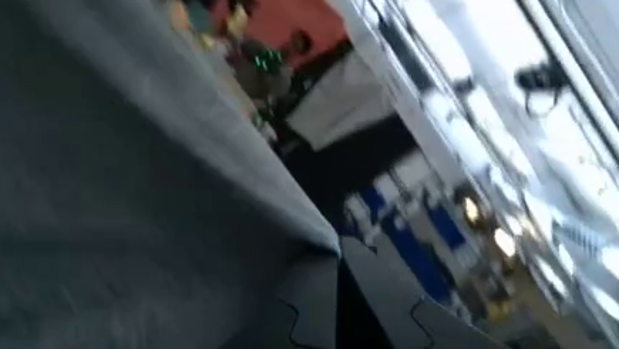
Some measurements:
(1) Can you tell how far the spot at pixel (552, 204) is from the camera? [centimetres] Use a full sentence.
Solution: The distance between the lens and the spot at pixel (552, 204) is 453 cm.
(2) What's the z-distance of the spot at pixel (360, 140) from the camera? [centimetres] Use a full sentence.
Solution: The camera sees the spot at pixel (360, 140) at a depth of 459 cm.
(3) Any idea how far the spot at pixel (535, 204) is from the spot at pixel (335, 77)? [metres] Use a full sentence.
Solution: The vector from the spot at pixel (535, 204) to the spot at pixel (335, 77) has a length of 2.26 m.
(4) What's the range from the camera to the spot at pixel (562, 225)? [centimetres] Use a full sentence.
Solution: Relative to the camera, the spot at pixel (562, 225) sits at a depth of 452 cm.
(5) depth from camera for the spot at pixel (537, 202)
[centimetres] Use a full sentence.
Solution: In camera coordinates, the spot at pixel (537, 202) has a depth of 450 cm.
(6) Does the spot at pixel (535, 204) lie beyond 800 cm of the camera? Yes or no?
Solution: No.
